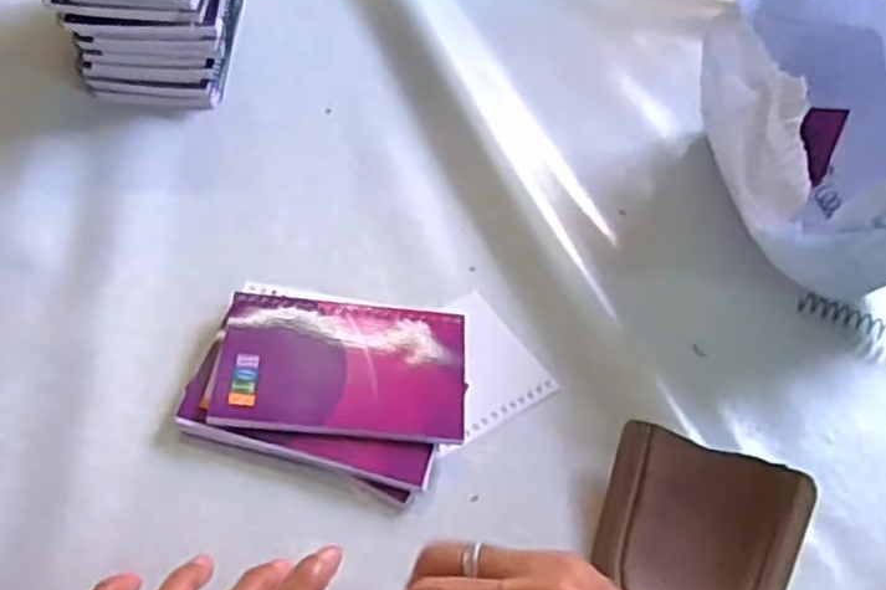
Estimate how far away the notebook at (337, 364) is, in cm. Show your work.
Opposite edges: (216, 357), (466, 385)
Physical span ≈ 13.4 cm
Apparent span = √((466 − 216)² + (385 − 357)²) = 252 px
Focal length ≈ 880 px
Depth = focal length × physical span ÷ apparent span = 880 × 13.4 ÷ 252 = 46.8 cm
